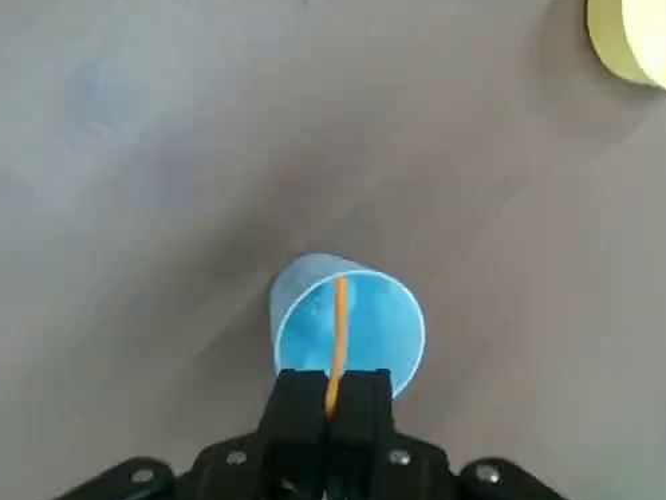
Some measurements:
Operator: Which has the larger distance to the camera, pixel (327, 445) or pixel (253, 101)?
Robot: pixel (253, 101)
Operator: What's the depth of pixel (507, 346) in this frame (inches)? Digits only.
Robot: 15
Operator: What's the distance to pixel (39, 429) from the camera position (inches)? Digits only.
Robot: 12
